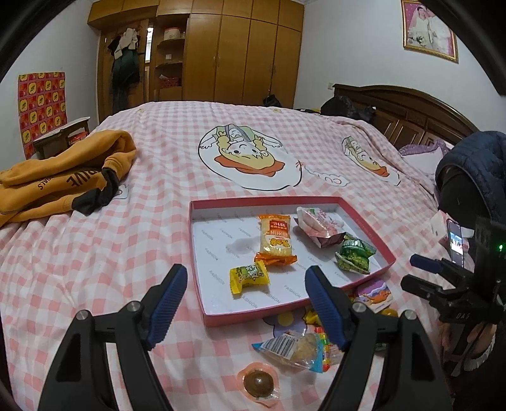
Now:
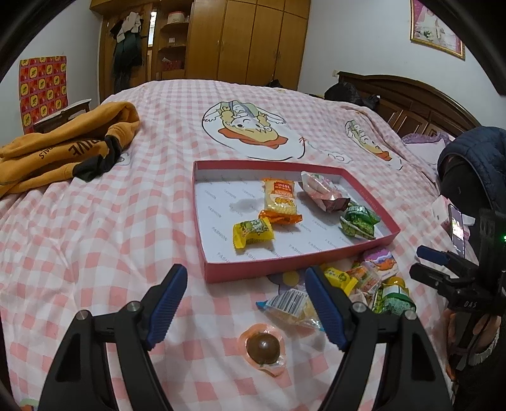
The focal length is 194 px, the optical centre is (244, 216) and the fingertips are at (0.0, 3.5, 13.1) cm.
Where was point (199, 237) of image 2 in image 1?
[198, 282]
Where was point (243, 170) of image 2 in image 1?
[239, 208]
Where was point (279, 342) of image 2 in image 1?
[272, 378]
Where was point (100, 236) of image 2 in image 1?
[103, 281]
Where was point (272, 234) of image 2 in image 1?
[267, 279]
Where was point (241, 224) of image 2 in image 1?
[237, 269]
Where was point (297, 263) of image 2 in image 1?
[291, 307]
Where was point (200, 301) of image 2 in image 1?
[201, 344]
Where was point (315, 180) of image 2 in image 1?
[311, 216]
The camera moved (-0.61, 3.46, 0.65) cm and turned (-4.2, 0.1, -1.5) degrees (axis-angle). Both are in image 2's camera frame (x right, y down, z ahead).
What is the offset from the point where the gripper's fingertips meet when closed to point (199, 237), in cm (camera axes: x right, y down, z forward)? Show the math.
Match in image 1: (198, 282)
Lens distortion: too large to triangulate
Estimated depth ≈ 16.4 cm
Right of the camera ≈ -3.9 cm
Down from the camera ≈ 1.9 cm
From the fingertips = (right, down, depth) − fingertips = (-3.9, 1.9, 16.4) − (0.0, 3.5, 13.1) = (-3.9, -1.6, 3.3) cm
Between the fingers? no
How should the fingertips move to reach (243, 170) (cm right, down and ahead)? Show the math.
Match in image 1: (239, 208)
Lens distortion: small
With the camera's turn undone = (239, 208) rotated by (4.2, -0.1, 1.5) degrees = (239, 194)
Disparity in y = 194 − 170 = 24 px
Pixels from centre = 194 − 216 = -22 px
Depth = (focal length × move down − pixels from centre × move ahead) ÷ disparity = (194 × 3.46 − (-22) × 0.65) ÷ 24 = (671.24 − (-14.3)) ÷ 24 = 685.54 ÷ 24 = 28.6 cm
Right of the camera ≈ -0.3 cm
Down from the camera ≈ -6.8 cm
From the fingertips = (right, down, depth) − fingertips = (-0.3, -6.8, 28.6) − (0.0, 3.5, 13.1) = (-0.3, -10.3, 15.5) cm
Between the fingers? no
